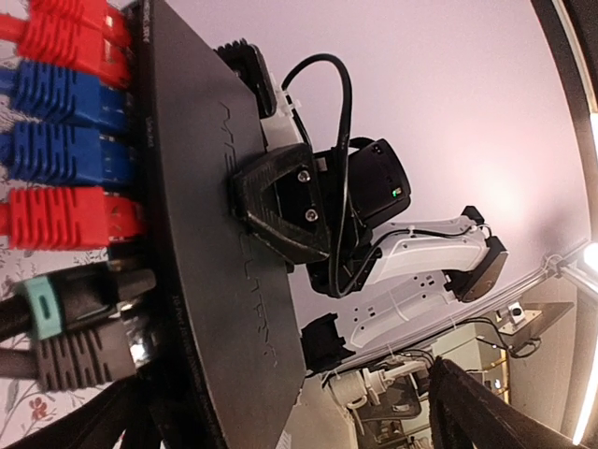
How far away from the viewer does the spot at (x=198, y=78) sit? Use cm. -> about 9.8 centimetres
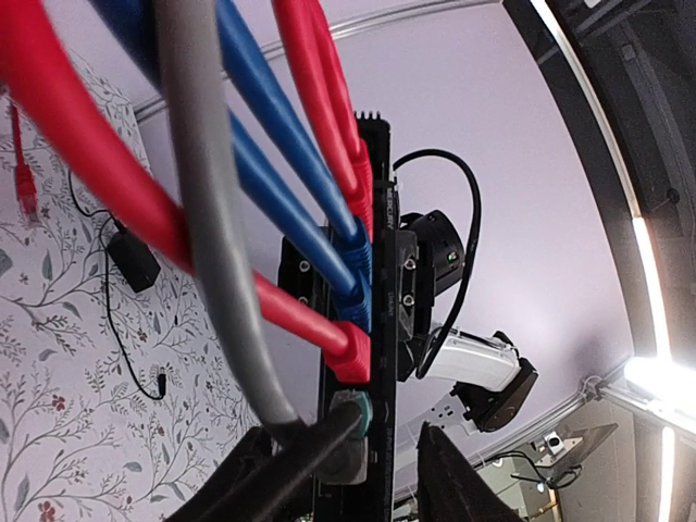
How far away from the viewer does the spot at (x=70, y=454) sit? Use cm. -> about 19.2 centimetres
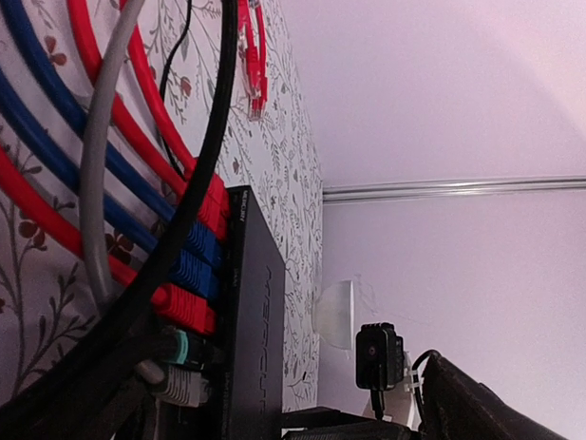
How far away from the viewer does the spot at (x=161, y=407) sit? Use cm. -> about 9.2 centimetres
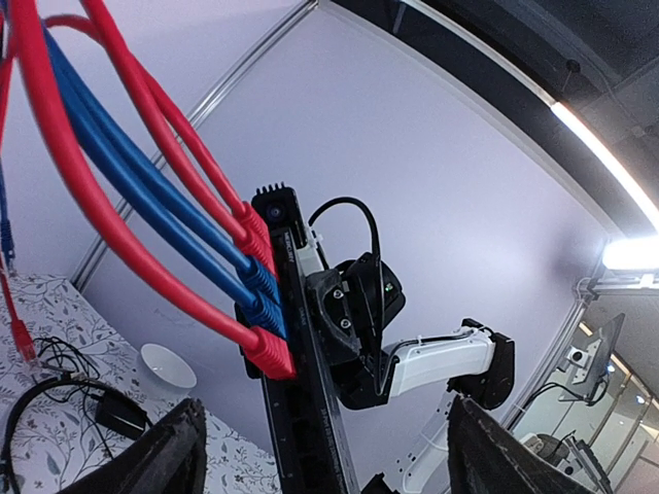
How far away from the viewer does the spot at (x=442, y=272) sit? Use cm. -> about 74.8 centimetres
